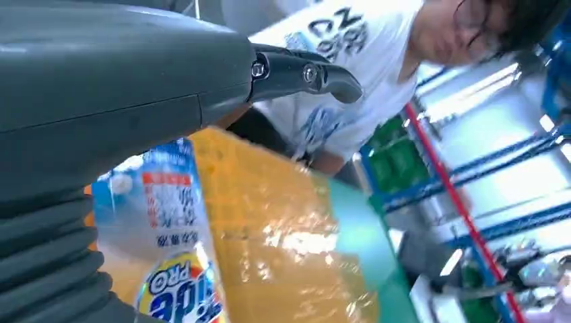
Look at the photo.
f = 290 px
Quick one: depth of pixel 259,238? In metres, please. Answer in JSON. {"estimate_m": 0.314}
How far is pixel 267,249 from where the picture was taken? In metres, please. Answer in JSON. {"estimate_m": 0.317}
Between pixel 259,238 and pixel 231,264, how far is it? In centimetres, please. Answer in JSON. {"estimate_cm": 5.1}
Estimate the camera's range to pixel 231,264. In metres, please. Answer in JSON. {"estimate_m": 0.270}
